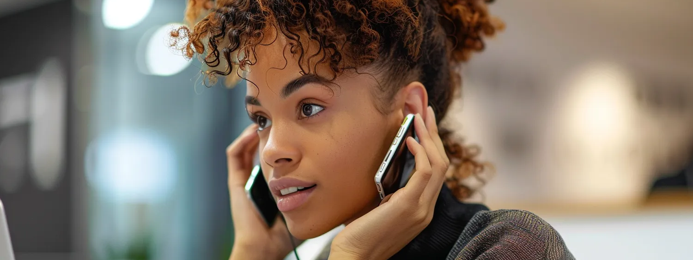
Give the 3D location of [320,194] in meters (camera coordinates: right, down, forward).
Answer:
(-0.04, 0.10, 1.04)

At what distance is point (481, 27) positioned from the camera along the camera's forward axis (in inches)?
51.3

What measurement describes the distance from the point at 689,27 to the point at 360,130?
8.19ft

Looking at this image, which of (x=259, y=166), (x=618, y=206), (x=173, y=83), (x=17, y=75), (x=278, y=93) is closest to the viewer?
(x=278, y=93)

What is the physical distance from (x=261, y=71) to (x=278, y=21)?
0.27ft

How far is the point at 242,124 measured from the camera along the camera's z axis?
12.1ft

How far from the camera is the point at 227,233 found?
373cm

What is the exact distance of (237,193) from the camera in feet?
4.46

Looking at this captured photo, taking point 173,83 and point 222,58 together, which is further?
point 173,83

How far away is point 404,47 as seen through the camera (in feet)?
3.51

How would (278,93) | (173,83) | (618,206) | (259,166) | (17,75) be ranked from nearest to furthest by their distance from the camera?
(278,93) → (259,166) → (618,206) → (173,83) → (17,75)

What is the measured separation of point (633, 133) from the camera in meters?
2.94

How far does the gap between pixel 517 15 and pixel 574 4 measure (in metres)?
0.26

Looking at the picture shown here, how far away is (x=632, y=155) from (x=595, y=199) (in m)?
0.27

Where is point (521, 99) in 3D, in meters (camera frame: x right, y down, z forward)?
(0.80, -0.14, 3.00)

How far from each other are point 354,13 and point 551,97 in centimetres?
218

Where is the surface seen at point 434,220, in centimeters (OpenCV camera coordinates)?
(14, 15, 107)

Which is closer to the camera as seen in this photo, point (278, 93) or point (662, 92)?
point (278, 93)

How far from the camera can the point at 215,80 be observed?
1111mm

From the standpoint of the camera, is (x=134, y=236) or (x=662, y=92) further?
(x=134, y=236)

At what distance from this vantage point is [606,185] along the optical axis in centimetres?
291

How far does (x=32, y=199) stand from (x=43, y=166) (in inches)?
13.0

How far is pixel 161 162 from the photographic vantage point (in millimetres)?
3950
